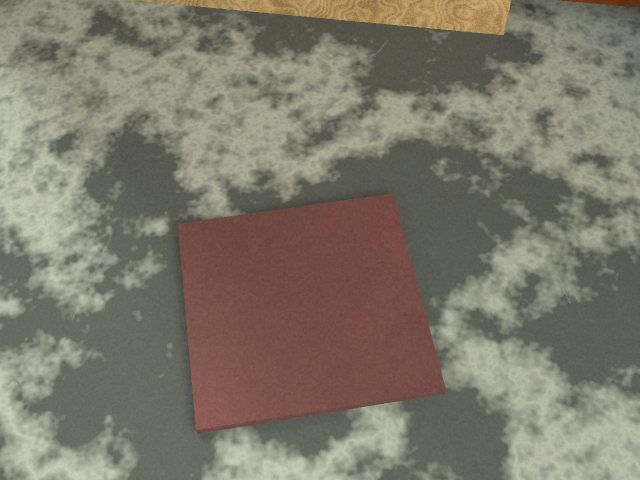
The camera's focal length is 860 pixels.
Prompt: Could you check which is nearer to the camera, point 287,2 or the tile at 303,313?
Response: The tile at 303,313 sits closer.

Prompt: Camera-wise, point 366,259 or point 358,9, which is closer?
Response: Point 366,259 is in front.

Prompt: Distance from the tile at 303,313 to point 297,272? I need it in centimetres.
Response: Roughly 1.5 cm in a straight line.

